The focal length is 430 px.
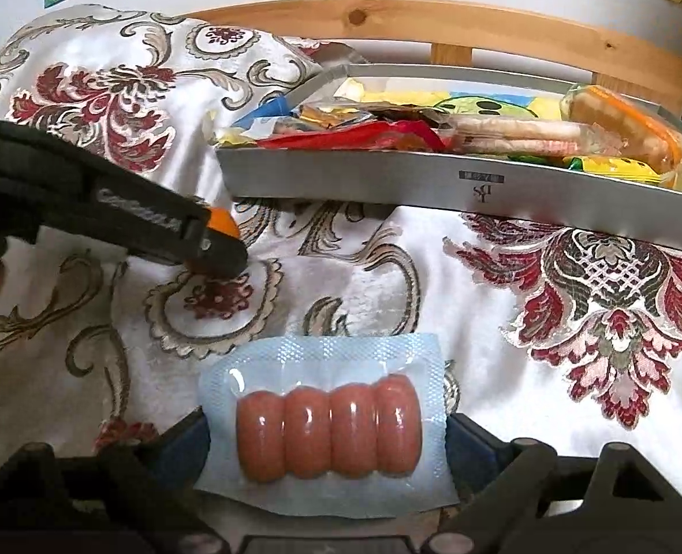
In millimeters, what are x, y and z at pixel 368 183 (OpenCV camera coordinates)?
(16, -53, 239)

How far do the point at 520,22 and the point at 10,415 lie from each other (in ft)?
1.747

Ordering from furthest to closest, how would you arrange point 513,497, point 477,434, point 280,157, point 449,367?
point 280,157 → point 449,367 → point 477,434 → point 513,497

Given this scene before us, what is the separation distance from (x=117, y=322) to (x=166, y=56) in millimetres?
268

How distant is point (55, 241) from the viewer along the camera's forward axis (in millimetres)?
205

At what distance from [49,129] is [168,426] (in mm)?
233

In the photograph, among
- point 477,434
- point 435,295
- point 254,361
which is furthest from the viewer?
point 435,295

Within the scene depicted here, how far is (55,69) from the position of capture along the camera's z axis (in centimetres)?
26.2

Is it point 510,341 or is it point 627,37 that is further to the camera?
point 627,37

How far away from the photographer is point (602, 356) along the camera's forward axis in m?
0.165

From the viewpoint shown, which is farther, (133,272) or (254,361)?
(133,272)

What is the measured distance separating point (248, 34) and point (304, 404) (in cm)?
37.3

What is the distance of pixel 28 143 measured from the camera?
0.083 m

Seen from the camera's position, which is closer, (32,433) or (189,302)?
(32,433)

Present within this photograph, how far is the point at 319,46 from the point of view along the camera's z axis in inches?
16.64

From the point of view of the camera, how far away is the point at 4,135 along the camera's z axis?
7.9 centimetres

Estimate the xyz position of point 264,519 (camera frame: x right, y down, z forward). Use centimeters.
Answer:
(-2.4, 7.6, 11.7)

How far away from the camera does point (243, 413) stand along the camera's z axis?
0.120 meters

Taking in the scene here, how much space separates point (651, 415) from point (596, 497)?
12.4 cm

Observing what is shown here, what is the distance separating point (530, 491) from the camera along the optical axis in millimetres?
66

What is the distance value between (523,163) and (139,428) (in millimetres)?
209

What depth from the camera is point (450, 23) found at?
0.400 metres

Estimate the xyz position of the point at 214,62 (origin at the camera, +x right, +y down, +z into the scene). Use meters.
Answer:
(-0.110, -0.195, 0.338)
